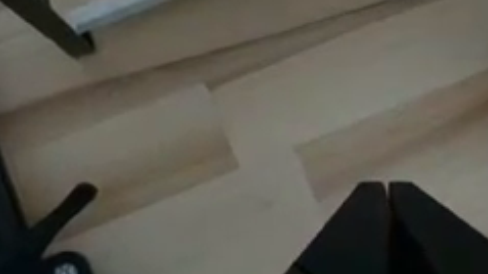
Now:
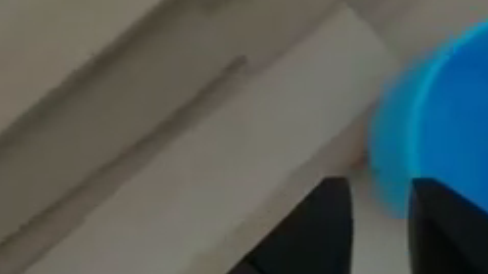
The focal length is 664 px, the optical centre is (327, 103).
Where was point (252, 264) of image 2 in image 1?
on the gripper
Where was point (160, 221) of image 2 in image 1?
[373, 67]
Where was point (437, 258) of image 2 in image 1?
on the gripper
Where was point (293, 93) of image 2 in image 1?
out of view
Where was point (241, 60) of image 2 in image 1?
out of view
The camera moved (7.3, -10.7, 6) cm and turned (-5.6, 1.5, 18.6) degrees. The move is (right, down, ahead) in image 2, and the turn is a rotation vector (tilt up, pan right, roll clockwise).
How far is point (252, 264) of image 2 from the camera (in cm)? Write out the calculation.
Match in image 1: it moves with the camera, so can't triangulate
Depth by eye ≈ 7.5 cm
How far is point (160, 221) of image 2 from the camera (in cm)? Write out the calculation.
Match in image 1: (373, 67)
Lens distortion: small
Corrected for the turn = (373, 67) rotated by (5.6, -1.5, -18.6) degrees = (332, -8)
Disparity in y = -8 - 221 = -229 px
Pixels from centre = -8 - 103 = -111 px
Depth = (focal length · move down - pixels from centre · move ahead) / disparity = (664 · (-10.7) - (-111) · 6) / (-229) = (-7104.8 - (-666)) / (-229) = -6438.8 / (-229) = 28.1 cm
